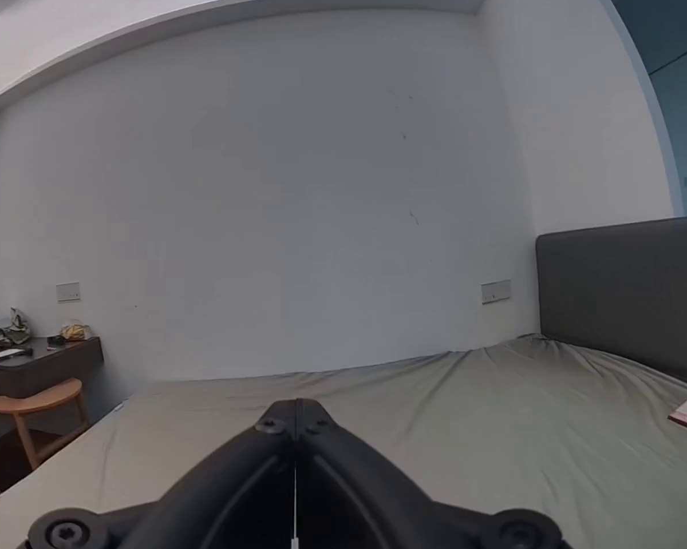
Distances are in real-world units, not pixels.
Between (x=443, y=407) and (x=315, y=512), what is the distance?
1.025 metres

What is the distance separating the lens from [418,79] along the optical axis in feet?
4.725

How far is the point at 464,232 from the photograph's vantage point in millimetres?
1486

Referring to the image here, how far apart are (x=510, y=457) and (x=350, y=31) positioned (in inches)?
74.25

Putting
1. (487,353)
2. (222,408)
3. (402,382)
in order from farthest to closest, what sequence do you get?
(487,353) → (402,382) → (222,408)

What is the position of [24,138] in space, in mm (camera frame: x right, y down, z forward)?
(-1935, -847, 1208)

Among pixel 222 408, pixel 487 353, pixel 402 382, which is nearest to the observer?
pixel 222 408

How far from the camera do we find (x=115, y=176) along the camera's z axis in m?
1.304

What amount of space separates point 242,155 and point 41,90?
1.557m

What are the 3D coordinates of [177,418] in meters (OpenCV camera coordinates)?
(-0.577, 0.530, 0.992)

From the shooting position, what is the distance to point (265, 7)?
127.4cm

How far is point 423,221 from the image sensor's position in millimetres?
1464

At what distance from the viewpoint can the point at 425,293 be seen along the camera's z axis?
1478 millimetres

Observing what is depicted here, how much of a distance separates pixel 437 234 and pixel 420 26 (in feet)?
3.846

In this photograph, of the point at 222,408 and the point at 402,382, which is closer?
the point at 222,408

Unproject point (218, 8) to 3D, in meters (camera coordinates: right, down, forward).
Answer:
(-0.581, -1.360, 1.196)

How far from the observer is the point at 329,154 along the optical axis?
141.0cm

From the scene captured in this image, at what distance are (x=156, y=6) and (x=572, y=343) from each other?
2.718 metres

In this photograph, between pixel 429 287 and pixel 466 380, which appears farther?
pixel 429 287

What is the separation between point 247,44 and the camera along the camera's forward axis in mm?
1344

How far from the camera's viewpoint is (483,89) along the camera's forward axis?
1.478 m

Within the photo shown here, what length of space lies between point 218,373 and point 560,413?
1.369 meters
